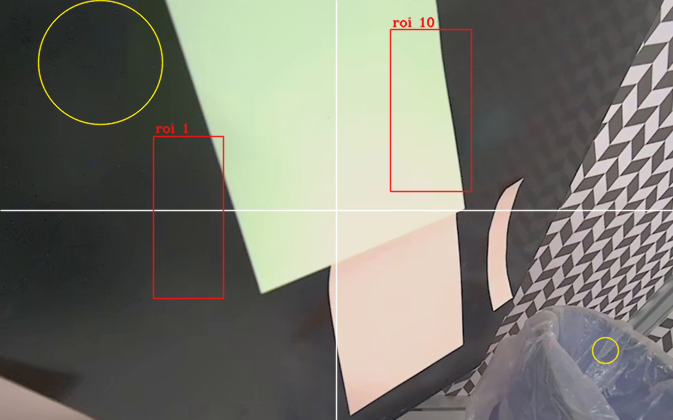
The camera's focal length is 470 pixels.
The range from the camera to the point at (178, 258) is 13 centimetres.
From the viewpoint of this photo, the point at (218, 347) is 15 centimetres away.
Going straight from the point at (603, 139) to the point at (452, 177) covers 35 centimetres.
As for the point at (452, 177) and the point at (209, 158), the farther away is the point at (452, 177).
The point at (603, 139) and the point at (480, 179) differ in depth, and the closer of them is the point at (480, 179).
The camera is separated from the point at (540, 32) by 18 centimetres.
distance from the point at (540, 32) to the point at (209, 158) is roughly 14 centimetres
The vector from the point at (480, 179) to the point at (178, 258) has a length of 13 centimetres.
